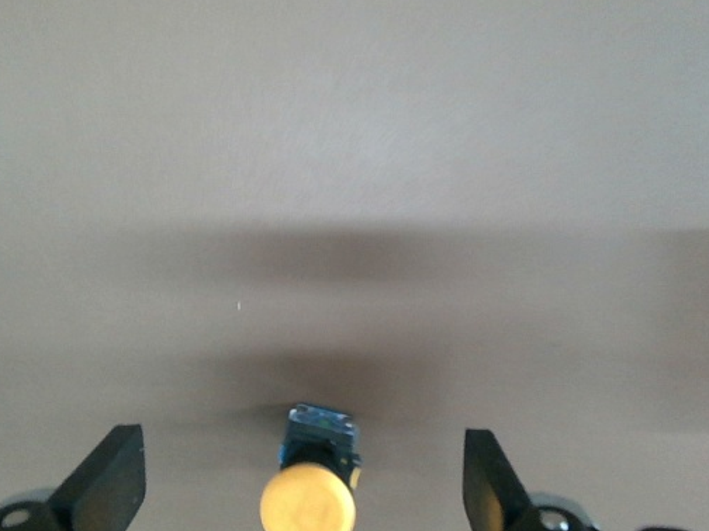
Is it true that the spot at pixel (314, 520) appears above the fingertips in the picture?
No
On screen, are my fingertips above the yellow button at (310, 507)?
Yes
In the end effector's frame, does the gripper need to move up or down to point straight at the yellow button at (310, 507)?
Down
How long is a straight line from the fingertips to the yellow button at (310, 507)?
Approx. 6.8 cm
